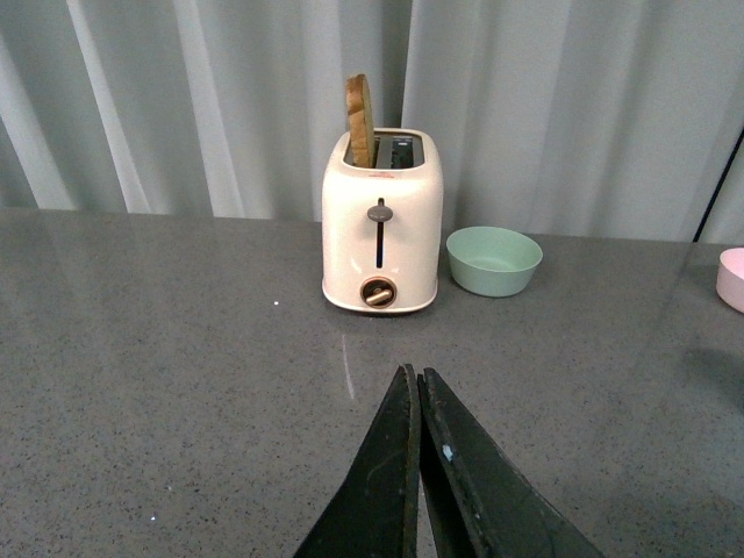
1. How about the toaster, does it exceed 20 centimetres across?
no
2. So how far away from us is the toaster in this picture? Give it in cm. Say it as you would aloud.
forty-three centimetres
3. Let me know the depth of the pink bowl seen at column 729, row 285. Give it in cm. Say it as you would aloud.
fifty-seven centimetres
